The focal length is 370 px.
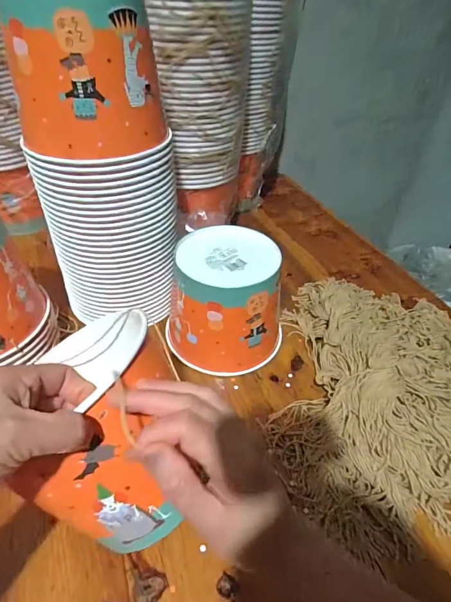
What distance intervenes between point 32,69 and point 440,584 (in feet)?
1.903

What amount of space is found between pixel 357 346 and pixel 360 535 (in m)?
0.205

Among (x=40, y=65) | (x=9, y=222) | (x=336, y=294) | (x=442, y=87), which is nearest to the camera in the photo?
(x=40, y=65)

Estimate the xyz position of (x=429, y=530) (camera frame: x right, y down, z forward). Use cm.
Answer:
(19.5, 21.9, 35.7)

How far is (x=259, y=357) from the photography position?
488 mm

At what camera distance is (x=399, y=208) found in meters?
1.365

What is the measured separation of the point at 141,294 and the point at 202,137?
24.5 centimetres

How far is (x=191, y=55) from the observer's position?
471 mm

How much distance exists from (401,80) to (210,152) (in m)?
0.915

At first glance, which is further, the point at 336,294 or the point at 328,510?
the point at 336,294

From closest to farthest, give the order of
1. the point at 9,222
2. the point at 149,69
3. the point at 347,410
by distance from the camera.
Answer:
the point at 149,69, the point at 347,410, the point at 9,222

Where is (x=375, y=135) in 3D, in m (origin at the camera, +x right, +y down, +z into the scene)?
(0.523, -0.577, 1.303)

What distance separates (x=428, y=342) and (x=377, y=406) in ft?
0.459

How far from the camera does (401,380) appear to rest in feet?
1.387

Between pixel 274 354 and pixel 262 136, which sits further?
pixel 262 136

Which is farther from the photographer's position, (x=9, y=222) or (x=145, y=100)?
(x=9, y=222)

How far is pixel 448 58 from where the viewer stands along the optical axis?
1.012 metres

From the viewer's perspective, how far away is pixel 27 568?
32.5 centimetres

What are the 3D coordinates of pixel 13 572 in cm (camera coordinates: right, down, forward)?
(-18.3, 23.4, 32.3)

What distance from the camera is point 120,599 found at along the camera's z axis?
313mm

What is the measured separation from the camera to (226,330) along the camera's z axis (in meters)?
0.447

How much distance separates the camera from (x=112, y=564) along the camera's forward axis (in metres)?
0.331

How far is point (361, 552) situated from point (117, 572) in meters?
0.218
